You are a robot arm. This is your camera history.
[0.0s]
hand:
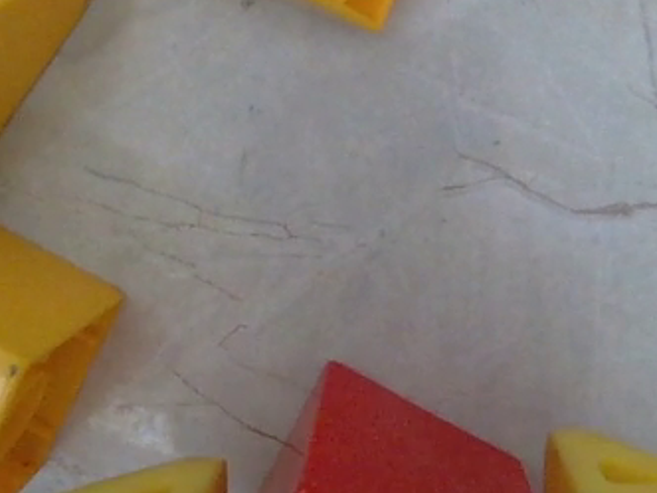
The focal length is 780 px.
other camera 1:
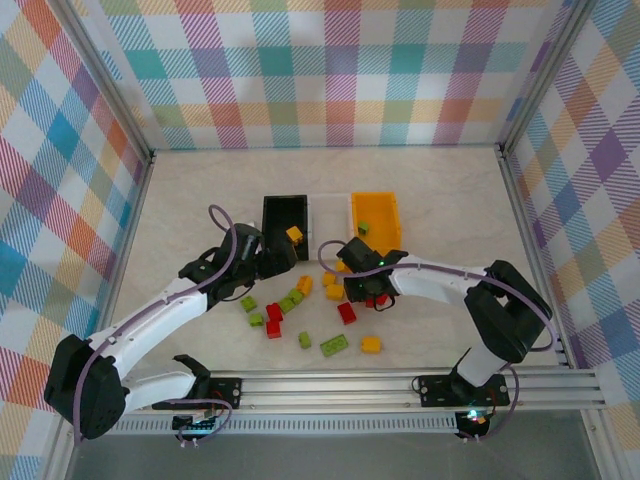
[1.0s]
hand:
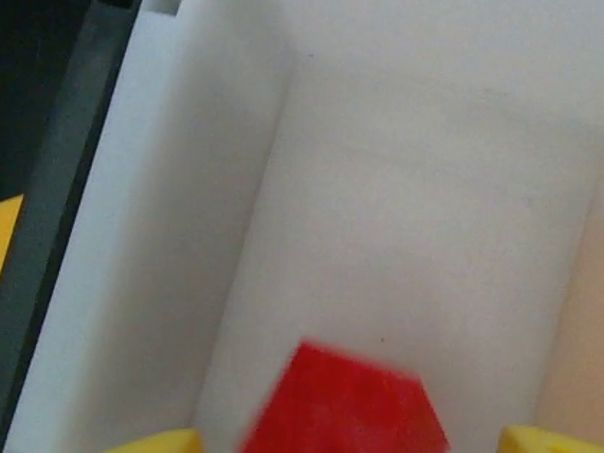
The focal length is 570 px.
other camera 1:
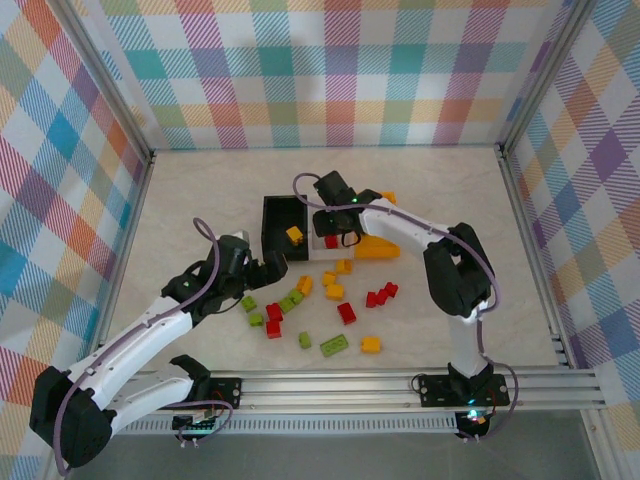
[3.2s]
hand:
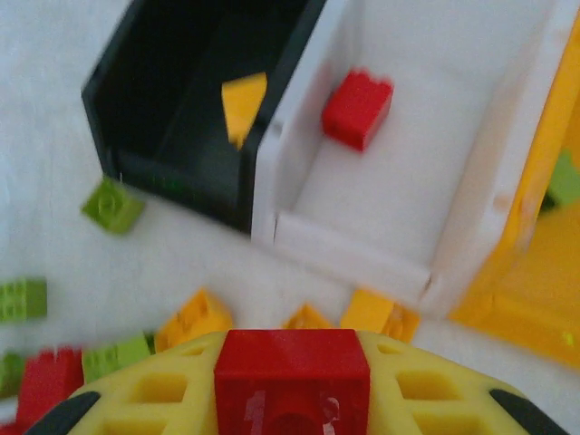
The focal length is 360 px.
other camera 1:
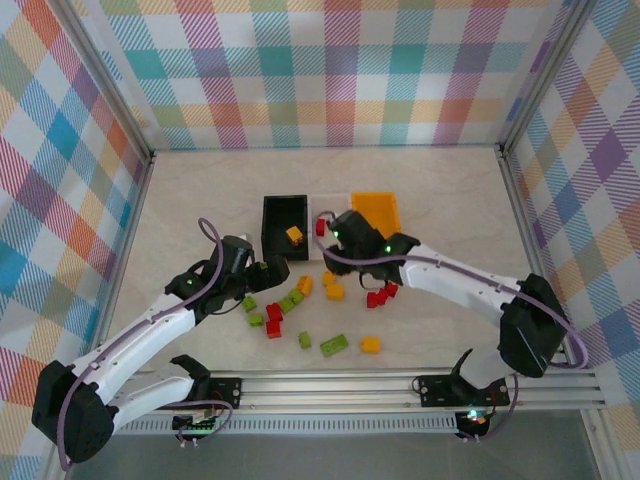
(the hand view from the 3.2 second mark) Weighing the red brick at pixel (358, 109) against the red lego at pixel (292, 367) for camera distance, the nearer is the red lego.
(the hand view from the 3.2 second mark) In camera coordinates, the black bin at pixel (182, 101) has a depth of 11.3 in.
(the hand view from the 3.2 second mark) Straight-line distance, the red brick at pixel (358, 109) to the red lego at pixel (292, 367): 7.6 in.
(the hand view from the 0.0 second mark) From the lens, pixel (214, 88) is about 4.3 in away.
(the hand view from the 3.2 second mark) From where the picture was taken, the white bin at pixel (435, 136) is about 9.7 in away.
